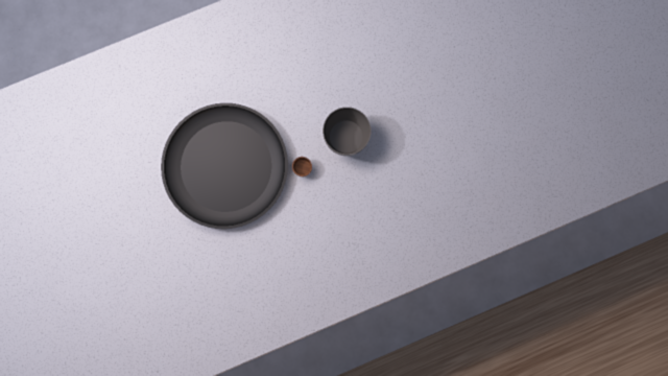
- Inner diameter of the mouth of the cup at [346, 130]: 7 cm
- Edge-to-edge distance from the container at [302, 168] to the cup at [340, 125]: 3 cm
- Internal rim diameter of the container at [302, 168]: 3 cm
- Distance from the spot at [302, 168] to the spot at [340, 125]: 9 cm
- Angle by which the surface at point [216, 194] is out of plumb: 90 deg
